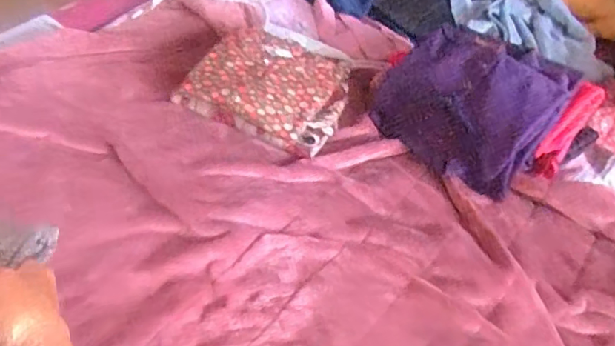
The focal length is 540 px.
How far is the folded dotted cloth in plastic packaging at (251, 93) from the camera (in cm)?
100.0
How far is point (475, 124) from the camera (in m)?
0.89
